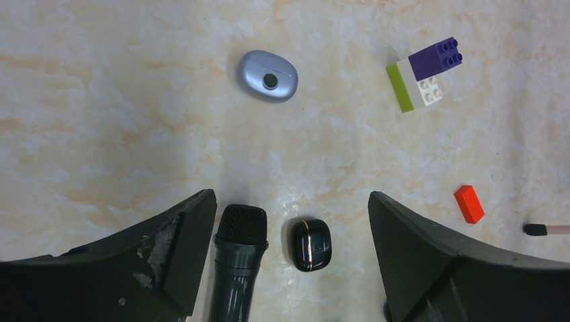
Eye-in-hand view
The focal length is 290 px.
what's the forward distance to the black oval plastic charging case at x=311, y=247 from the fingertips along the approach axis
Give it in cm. Approx. 4.1 cm.
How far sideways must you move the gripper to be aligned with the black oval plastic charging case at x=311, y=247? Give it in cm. 2.2 cm right, more or less.
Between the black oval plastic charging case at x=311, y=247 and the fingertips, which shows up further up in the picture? The fingertips are further up in the picture.
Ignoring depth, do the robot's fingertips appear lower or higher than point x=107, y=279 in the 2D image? The robot's fingertips are higher in the 2D image.
